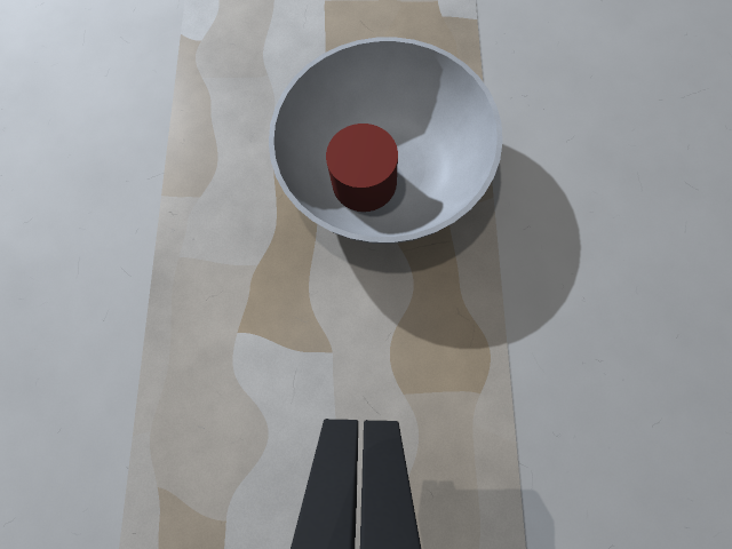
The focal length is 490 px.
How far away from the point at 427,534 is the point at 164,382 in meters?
0.167

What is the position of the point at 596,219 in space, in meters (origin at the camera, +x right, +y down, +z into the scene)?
(0.141, -0.034, 0.299)

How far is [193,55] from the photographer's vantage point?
346 millimetres

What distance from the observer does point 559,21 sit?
342 mm

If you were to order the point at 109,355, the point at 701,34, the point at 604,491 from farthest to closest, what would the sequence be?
the point at 701,34 > the point at 109,355 > the point at 604,491

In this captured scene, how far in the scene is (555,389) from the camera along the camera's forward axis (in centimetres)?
27.2

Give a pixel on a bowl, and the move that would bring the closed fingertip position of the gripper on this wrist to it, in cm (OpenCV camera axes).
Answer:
(421, 121), offset (3.7, -13.6, 21.9)

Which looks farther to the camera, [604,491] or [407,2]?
[407,2]

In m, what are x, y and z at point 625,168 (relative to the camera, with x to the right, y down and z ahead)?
(0.164, -0.067, 0.308)

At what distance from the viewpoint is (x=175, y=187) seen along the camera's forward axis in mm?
317

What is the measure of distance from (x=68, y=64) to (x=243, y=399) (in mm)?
273

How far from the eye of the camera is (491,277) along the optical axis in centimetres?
29.1

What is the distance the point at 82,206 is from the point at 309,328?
0.171 m

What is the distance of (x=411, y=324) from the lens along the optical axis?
0.935 ft

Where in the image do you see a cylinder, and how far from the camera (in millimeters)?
(363, 166), 271 millimeters

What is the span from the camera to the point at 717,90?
1.053ft

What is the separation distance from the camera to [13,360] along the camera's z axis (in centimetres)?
28.9

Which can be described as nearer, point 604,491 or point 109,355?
point 604,491

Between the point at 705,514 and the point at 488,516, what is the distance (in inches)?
4.35
